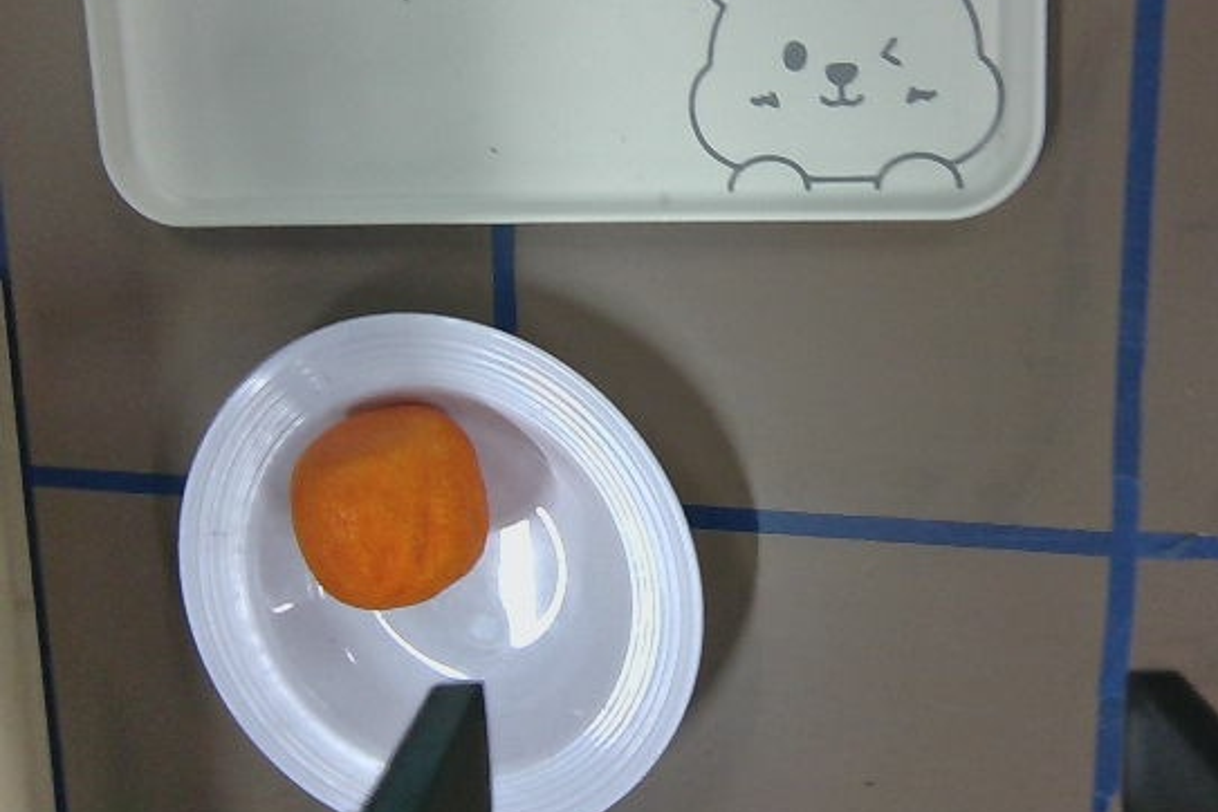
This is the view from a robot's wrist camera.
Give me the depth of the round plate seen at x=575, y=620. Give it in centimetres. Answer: 43.2
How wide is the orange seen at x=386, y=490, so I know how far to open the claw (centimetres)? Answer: 6.9
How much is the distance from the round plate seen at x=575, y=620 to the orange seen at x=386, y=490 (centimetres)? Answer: 10.3
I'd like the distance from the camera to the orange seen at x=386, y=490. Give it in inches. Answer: 14.9
